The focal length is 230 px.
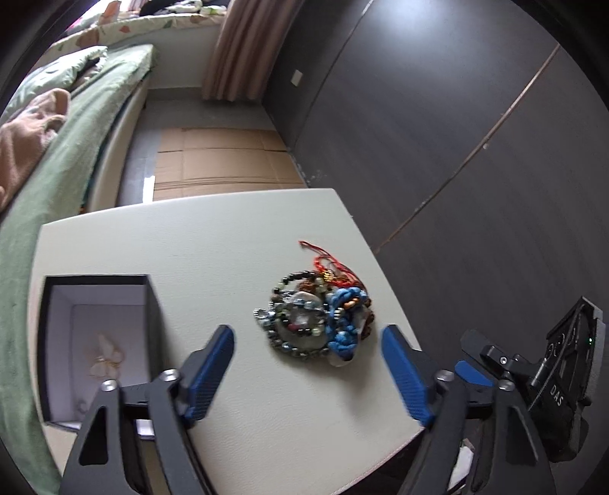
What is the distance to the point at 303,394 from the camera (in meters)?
0.190

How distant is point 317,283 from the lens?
0.228 m

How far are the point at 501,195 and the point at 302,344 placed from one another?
523 millimetres

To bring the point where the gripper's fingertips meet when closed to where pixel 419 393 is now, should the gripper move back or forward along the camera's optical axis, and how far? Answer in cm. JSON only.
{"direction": "back", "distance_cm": 6.1}

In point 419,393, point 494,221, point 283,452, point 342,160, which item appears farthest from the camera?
point 342,160

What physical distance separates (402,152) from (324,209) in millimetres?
447

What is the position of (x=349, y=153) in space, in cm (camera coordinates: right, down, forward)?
(15.9, -40.6, 78.0)

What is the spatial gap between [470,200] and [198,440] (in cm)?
64.6

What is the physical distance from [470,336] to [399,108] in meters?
0.693

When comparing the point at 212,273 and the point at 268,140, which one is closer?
the point at 212,273

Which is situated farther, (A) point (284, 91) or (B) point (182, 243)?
(A) point (284, 91)

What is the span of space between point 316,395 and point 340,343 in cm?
5.7

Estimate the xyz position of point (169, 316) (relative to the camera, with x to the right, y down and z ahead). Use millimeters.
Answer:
(-122, 46, 181)

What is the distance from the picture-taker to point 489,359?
0.109 meters

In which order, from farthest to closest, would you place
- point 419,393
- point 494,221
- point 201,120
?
point 201,120, point 494,221, point 419,393

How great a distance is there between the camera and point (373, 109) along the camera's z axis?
0.635m

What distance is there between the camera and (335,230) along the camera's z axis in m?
0.307

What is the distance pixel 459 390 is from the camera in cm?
6.1

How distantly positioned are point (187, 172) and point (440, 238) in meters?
0.950

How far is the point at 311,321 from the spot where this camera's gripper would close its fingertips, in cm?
7.9

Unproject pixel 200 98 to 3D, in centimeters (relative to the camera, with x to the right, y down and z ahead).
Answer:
(-71.5, -112.7, 116.9)

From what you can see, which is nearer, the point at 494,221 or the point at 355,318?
the point at 355,318

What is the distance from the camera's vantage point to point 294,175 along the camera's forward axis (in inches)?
41.54

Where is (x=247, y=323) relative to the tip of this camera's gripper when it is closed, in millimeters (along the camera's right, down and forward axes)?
(-54, 19, 76)

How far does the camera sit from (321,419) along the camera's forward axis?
0.181 meters

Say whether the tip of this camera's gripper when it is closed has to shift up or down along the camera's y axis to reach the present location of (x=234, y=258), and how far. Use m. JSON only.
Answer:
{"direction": "up", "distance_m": 0.041}

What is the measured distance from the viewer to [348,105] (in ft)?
2.382
